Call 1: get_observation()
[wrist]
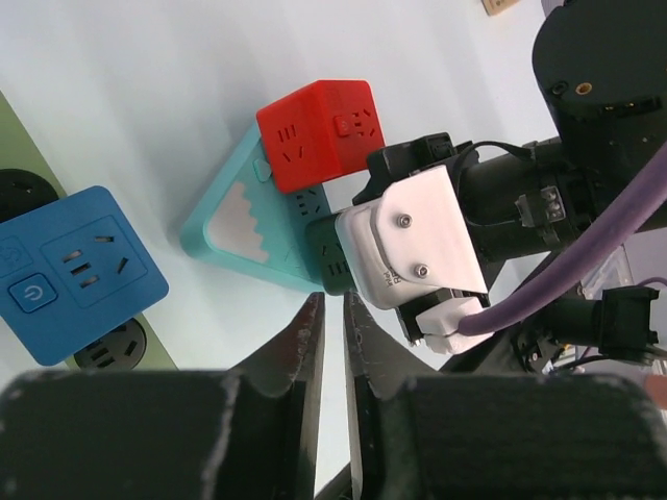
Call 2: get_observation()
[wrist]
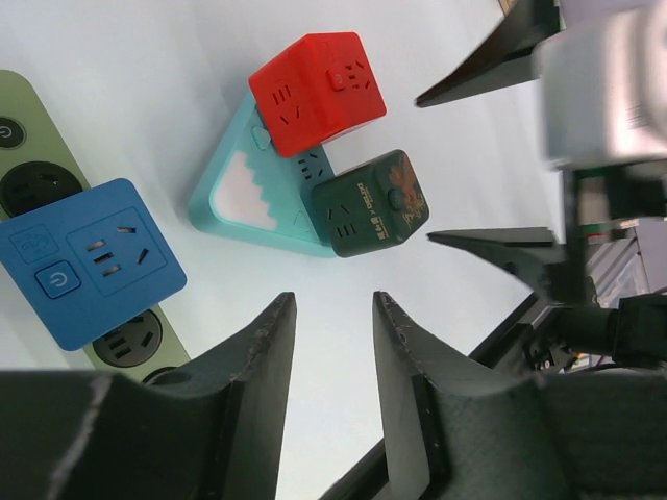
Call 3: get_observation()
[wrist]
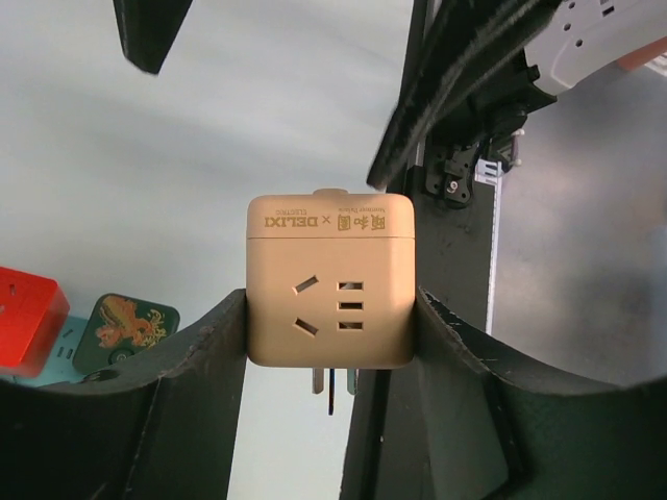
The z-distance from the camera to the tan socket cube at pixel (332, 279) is 13 cm.
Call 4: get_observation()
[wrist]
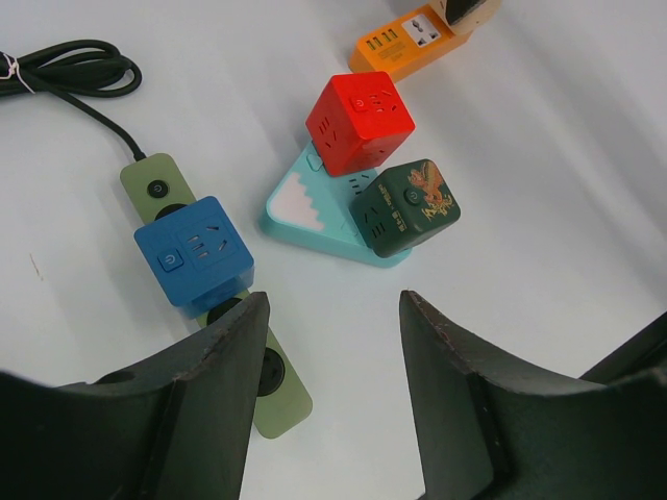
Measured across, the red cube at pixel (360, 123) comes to 8 cm.
